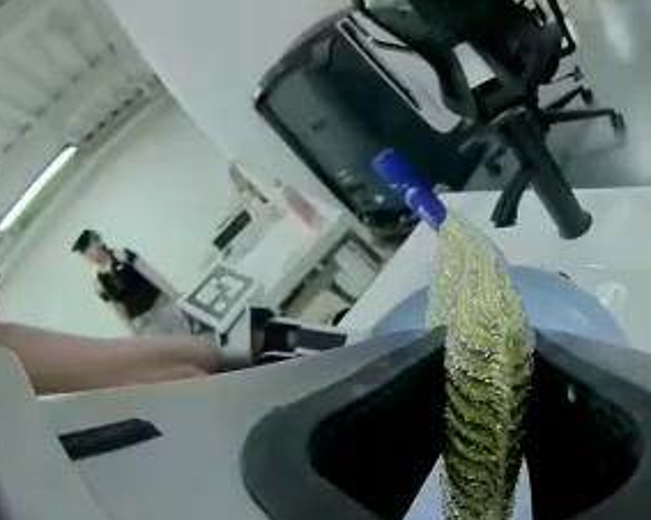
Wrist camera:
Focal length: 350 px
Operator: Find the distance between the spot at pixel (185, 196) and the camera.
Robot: 4216 millimetres
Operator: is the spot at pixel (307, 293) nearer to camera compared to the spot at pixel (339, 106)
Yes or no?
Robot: Yes
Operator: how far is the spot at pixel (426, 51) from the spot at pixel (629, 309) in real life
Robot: 1161 millimetres
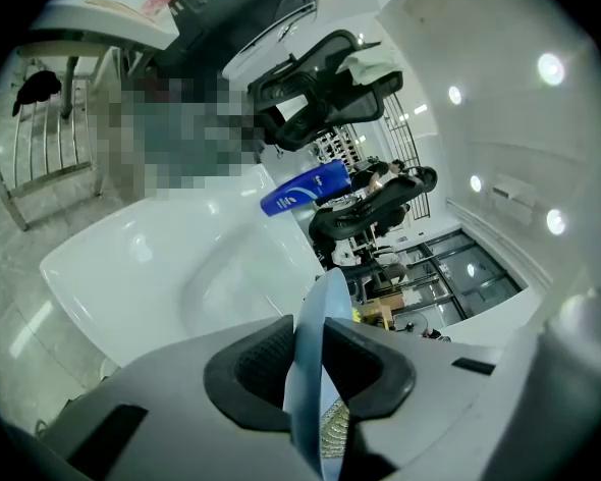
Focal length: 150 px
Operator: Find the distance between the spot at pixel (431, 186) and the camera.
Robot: 656 millimetres
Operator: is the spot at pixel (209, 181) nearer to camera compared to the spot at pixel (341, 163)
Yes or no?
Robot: Yes
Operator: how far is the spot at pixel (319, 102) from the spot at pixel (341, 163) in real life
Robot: 760 millimetres
